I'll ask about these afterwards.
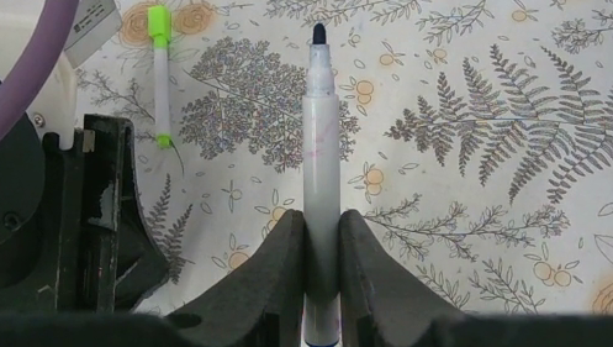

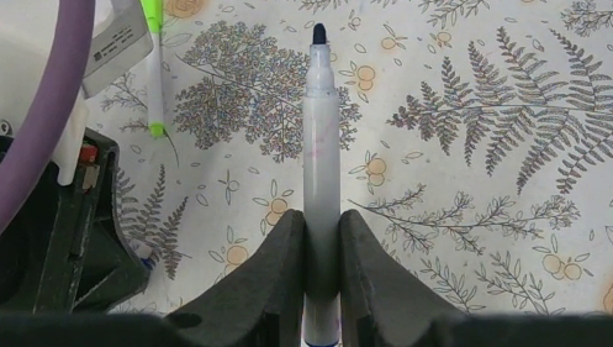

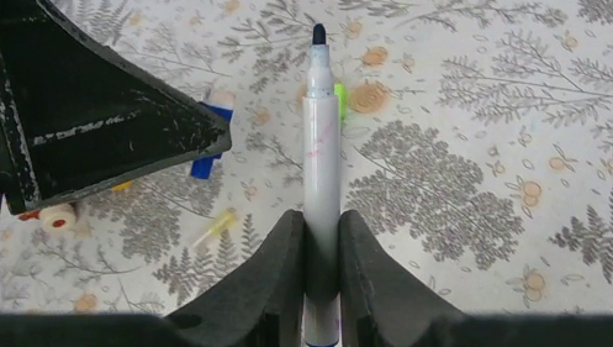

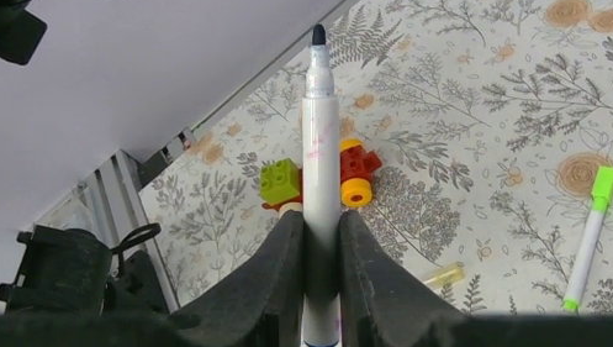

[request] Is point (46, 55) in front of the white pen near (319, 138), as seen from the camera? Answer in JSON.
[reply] {"answer": false}
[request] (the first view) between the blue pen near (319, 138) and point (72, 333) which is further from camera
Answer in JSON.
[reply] {"answer": "blue pen near (319, 138)"}
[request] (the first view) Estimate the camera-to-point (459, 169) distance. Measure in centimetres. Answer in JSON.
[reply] {"answer_cm": 30.8}
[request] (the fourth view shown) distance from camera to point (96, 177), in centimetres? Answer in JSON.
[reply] {"answer_cm": 74.2}
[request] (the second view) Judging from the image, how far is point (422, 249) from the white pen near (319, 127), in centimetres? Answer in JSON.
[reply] {"answer_cm": 17.7}
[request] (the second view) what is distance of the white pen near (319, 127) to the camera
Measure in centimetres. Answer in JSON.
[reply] {"answer_cm": 12.8}
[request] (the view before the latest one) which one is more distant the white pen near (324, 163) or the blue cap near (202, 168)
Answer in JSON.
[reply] {"answer": "blue cap"}
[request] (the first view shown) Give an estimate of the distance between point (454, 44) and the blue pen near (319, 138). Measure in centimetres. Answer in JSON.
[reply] {"answer_cm": 23.7}
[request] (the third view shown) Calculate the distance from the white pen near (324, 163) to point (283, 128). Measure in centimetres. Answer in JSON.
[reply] {"answer_cm": 30.5}
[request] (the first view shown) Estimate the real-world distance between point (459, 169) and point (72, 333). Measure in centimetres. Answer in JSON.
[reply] {"answer_cm": 29.3}
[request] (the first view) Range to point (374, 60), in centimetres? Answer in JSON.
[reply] {"answer_cm": 34.3}
